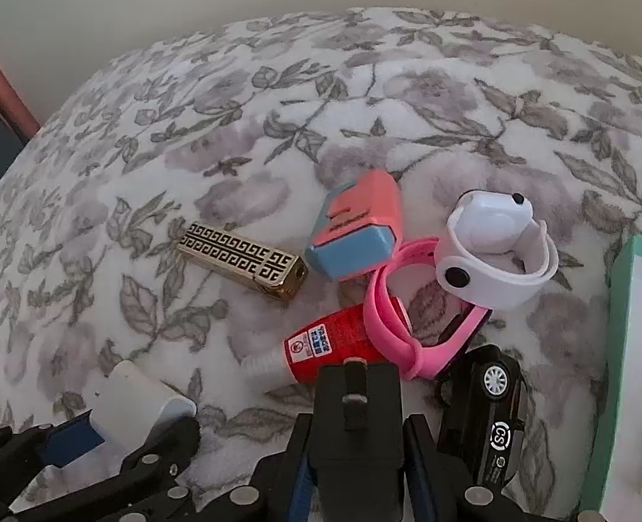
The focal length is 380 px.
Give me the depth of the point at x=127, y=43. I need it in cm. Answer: ~62.5 centimetres.
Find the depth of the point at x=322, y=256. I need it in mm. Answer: ~149 millimetres.
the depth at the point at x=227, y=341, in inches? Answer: ~7.3 inches.
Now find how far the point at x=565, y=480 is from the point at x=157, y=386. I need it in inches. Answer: ~7.3 inches.
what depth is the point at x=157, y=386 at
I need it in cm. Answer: ~15.7 centimetres.
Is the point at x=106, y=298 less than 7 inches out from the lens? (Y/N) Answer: N.
